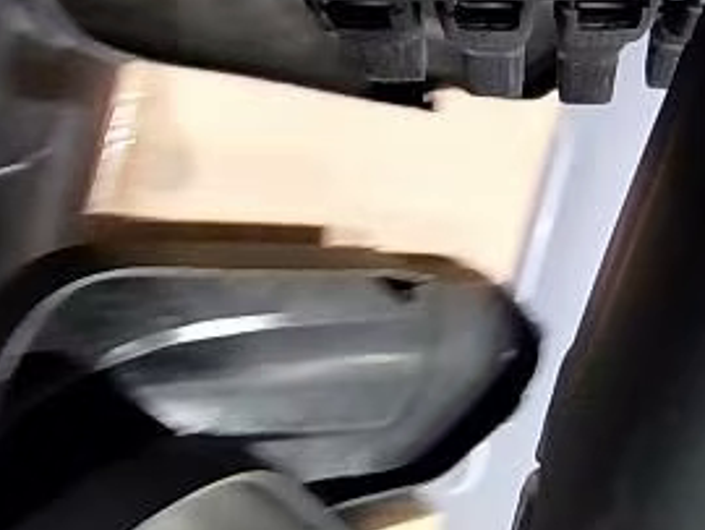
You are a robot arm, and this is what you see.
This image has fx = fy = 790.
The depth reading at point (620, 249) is 77 mm.
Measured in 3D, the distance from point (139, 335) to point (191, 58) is 116 mm.
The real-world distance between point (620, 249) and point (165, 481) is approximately 276 mm.
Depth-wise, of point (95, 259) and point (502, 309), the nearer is point (95, 259).
